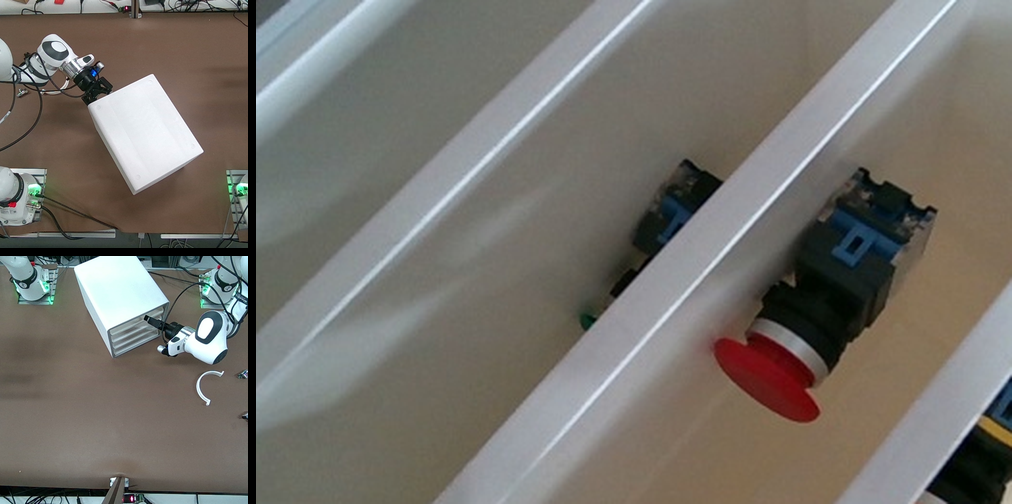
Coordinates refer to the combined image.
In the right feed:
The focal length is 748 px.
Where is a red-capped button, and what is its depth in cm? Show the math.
Position in the image: (768, 380)
Edge pixels: (722, 338), (818, 410)
Size in pixels = sqrt((818 - 722)**2 + (410 - 338)**2) = 120 px
Real size ~ 3.6 cm
Distance = focal length * real size / size in pixels = 748 * 3.6 / 120 = 22.4 cm
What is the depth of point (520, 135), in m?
0.194
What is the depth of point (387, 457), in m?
0.237
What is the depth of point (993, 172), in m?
0.273
